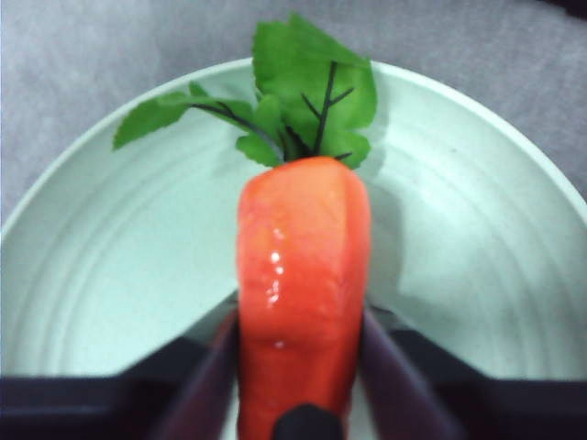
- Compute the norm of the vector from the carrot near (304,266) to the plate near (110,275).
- 9.7 cm.
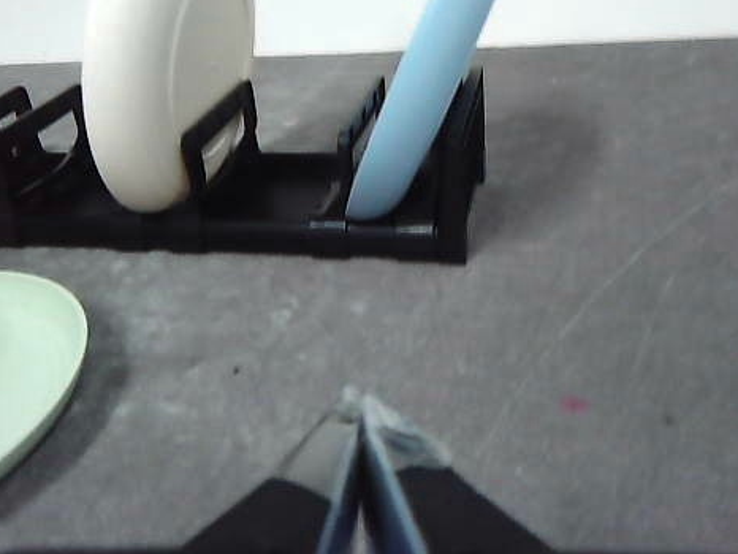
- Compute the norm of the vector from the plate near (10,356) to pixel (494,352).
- 25.1 cm.
